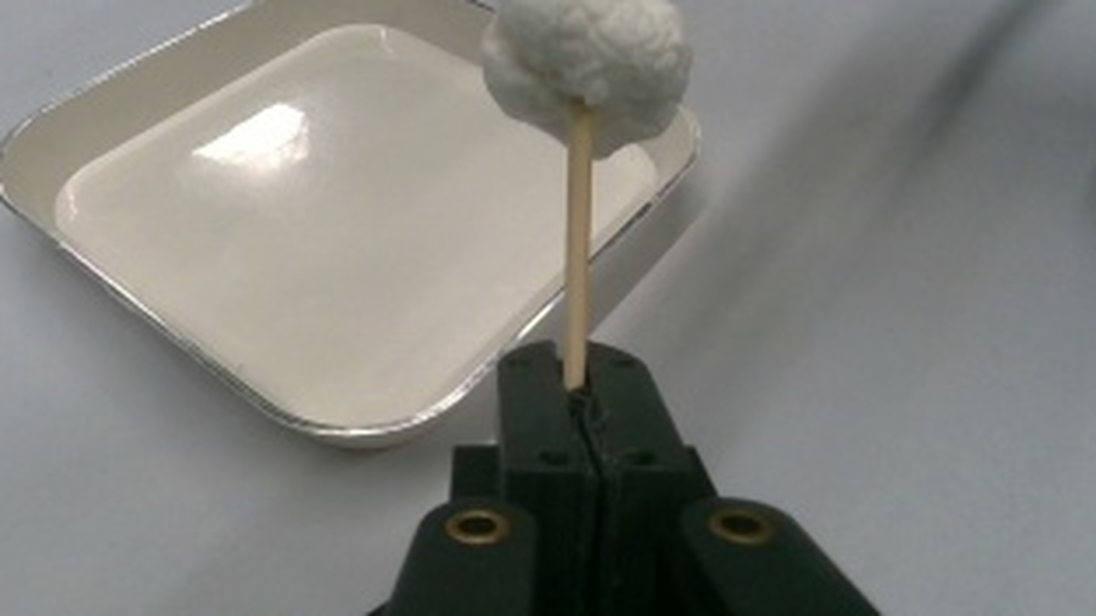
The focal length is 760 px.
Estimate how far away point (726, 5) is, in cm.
29.2
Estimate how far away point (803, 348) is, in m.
0.191
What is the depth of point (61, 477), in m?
0.162
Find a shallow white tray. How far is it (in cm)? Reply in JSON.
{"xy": [288, 176], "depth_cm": 22.0}
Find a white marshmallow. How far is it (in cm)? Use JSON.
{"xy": [583, 40], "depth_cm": 9.5}
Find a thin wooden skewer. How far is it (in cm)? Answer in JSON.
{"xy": [583, 117], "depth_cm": 10.4}
